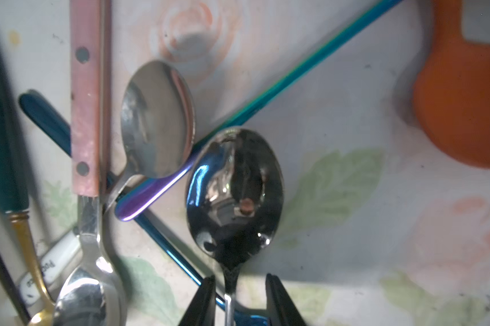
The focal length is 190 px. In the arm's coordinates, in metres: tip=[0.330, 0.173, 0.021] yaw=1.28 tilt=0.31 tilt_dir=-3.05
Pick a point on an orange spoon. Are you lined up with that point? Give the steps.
Orange spoon: pixel (463, 116)
Where the gripper would land: (236, 280)
Offset right in the image ≈ 0.091 m
Offset up in the image ≈ 0.074 m
Image right, in the arm's axes = (cos(yaw), sin(yaw)) = (cos(1.28), sin(1.28)) = (0.287, 0.958)
Image up, in the arm's axes = (-sin(yaw), cos(yaw)) = (-0.958, 0.287)
Move = offset right × image right + offset up × image up = 0.091 × (0.287, 0.958) + 0.074 × (-0.958, 0.287) = (-0.045, 0.108) m
Goal = tip + move = (0.330, 0.173) + (-0.045, 0.108) = (0.285, 0.281) m
Distance to move = √((-0.045)² + 0.108²) = 0.117 m
Lined up (within 0.02 m)? 0.117 ≥ 0.02, so no
